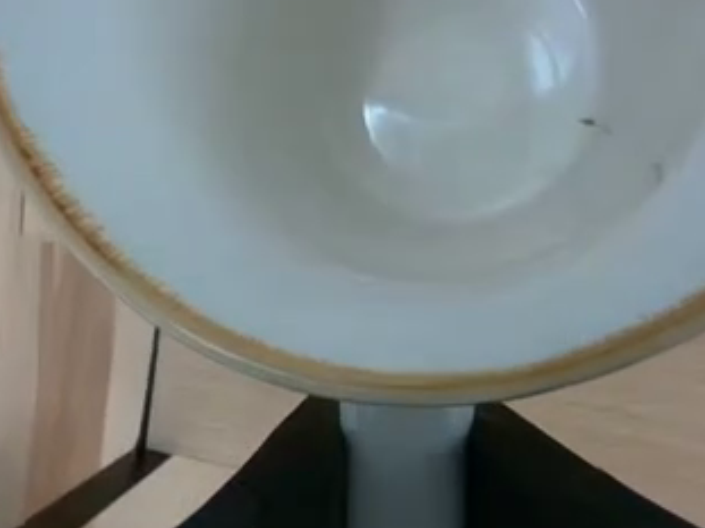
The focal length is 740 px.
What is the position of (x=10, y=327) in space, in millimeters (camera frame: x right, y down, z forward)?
(-119, 22, 248)

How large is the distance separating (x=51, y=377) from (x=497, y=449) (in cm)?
20.7

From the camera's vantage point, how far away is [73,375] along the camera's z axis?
24.7 cm

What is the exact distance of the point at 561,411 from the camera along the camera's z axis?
0.182 m

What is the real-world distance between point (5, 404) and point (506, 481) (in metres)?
0.227

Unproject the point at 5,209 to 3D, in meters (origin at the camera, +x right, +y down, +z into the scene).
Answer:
(-0.118, -0.018, 0.244)

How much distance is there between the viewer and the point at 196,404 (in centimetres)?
20.1

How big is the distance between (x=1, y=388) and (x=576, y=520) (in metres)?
0.237

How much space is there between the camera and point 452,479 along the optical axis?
0.086 meters

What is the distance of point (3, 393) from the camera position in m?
0.251

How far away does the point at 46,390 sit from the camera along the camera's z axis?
0.249m

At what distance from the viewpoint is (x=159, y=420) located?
0.798 ft

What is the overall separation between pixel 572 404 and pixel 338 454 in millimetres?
115

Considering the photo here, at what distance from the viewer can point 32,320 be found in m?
0.247

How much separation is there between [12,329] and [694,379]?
21.2cm

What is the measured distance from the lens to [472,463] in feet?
0.271

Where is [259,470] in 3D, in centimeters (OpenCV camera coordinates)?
(-1.0, 2.2, 7.6)
